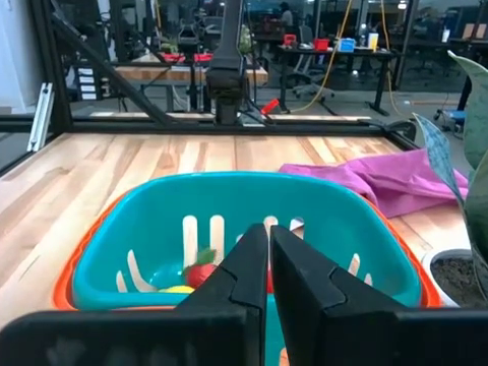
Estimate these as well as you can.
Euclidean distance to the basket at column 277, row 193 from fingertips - 0.20 m
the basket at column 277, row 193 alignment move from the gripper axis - right: 0.02 m, then down: 0.06 m
